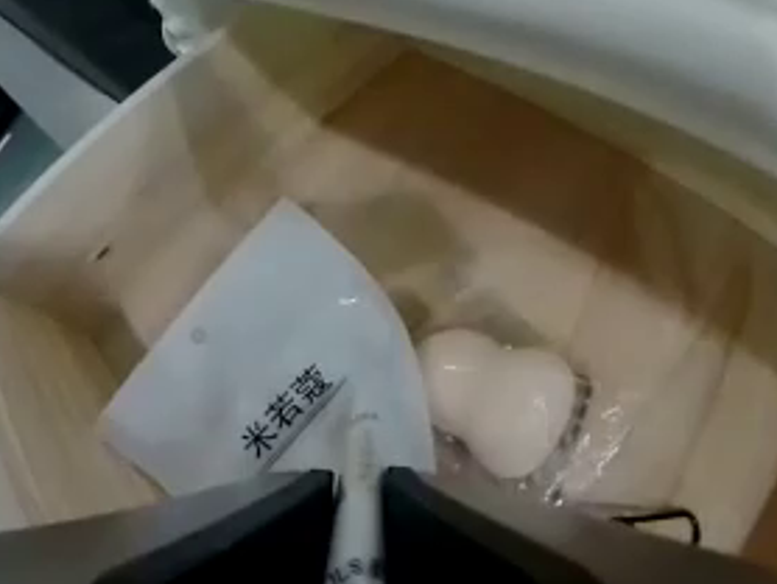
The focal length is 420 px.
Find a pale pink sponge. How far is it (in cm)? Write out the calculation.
Pixel: (501, 398)
Edge pixels: (477, 459), (508, 345)
Size in pixels = sqrt((508 - 477)**2 + (459 - 345)**2) = 118 px
True size ~ 3.9 cm
Distance = focal length * true size / size in pixels = 420 * 3.9 / 118 = 13.9 cm
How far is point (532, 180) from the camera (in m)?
0.182
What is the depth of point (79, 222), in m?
0.156
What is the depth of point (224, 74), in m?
0.165
